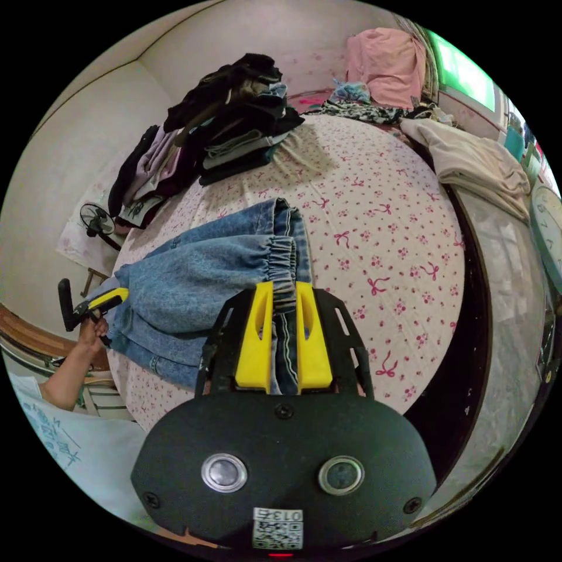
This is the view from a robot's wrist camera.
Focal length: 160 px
Pixel x=214, y=155 has a depth from the camera of 432 mm.
The distance separating pixel x=314, y=211 and pixel x=214, y=155 is roughly 435 mm.
When pixel x=407, y=255 and pixel x=391, y=389 are compared by distance to the camera, the closer is pixel x=391, y=389.
Out of pixel x=220, y=192 and pixel x=320, y=192, closest to the camera is pixel x=320, y=192.
By my estimate, pixel x=165, y=338 is 284 mm from the camera.
